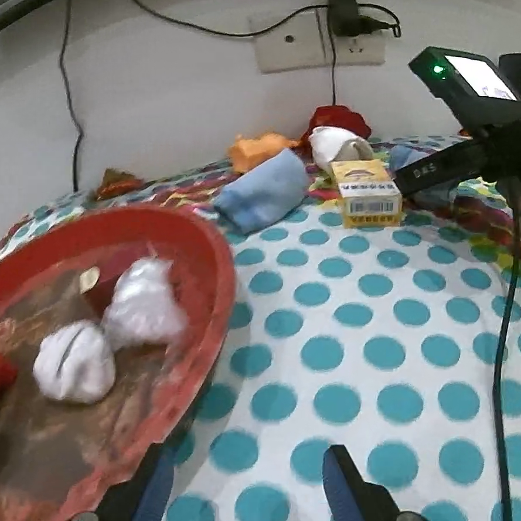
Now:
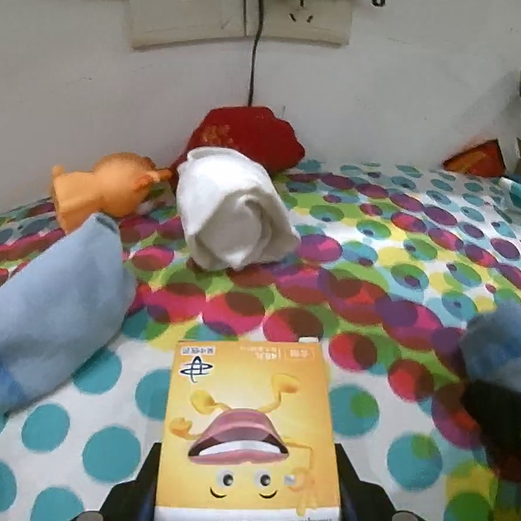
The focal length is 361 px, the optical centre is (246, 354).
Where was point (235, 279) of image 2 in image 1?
hidden
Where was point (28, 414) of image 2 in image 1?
[261, 232]
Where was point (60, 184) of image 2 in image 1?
[243, 144]
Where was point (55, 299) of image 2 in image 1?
[277, 178]
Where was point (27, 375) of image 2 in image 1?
[263, 212]
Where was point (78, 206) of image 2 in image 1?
[256, 155]
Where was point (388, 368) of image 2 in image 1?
[432, 209]
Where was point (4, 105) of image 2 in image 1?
[179, 102]
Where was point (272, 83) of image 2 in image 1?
[346, 91]
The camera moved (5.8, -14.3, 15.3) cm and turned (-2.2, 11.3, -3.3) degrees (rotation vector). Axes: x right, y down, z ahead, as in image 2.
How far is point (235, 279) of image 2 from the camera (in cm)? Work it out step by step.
In image 1: hidden, so can't triangulate
Estimated depth: about 18.8 cm
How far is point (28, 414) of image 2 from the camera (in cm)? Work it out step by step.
In image 1: (261, 232)
Lens distortion: too large to triangulate
Estimated depth: about 13.8 cm
